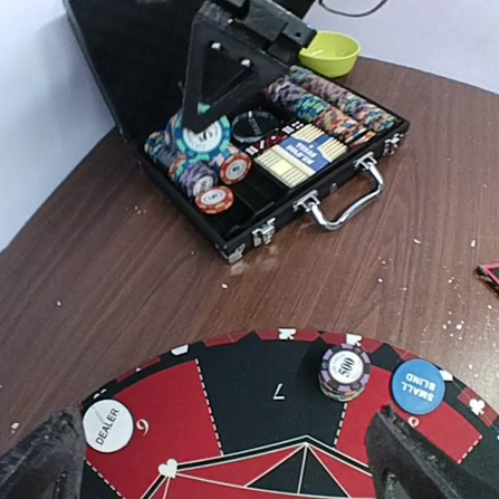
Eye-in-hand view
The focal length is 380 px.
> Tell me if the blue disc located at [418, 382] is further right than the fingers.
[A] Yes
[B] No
[A] Yes
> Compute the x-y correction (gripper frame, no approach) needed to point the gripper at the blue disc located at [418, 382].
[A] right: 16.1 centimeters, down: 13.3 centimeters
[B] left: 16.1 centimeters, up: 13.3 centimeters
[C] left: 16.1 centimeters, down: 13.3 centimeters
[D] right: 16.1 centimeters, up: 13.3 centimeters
[A] right: 16.1 centimeters, down: 13.3 centimeters
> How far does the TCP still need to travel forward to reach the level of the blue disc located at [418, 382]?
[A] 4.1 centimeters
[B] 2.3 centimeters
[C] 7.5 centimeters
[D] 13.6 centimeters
[D] 13.6 centimeters
